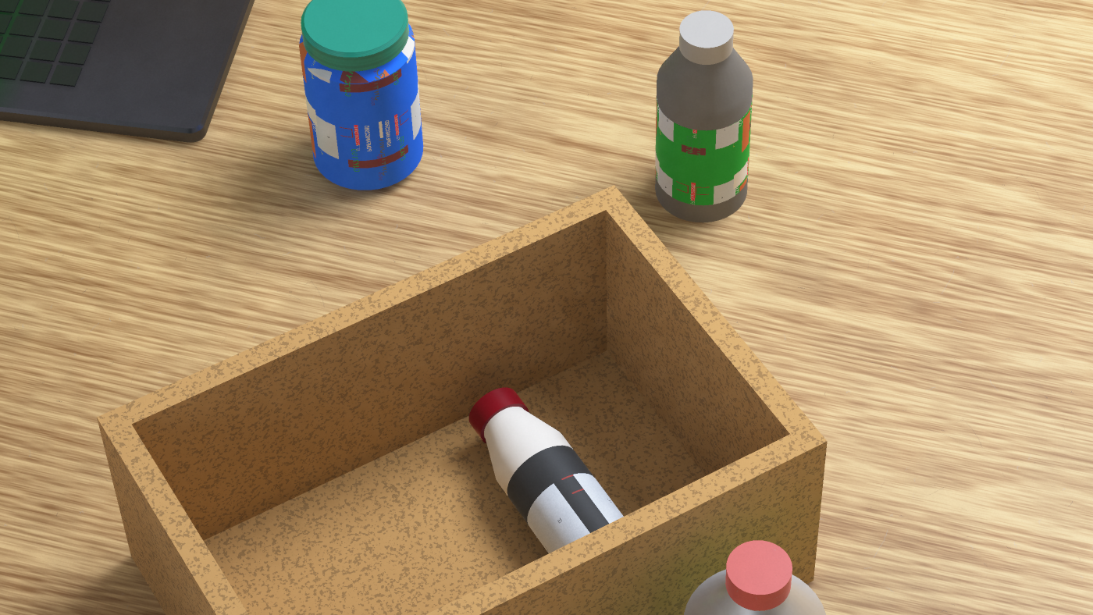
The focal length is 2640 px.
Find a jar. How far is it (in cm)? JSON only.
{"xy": [361, 91], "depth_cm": 149.4}
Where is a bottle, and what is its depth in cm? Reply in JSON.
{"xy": [703, 122], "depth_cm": 147.8}
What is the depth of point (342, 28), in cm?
148.9
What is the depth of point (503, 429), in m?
1.397
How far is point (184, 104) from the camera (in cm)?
159.7
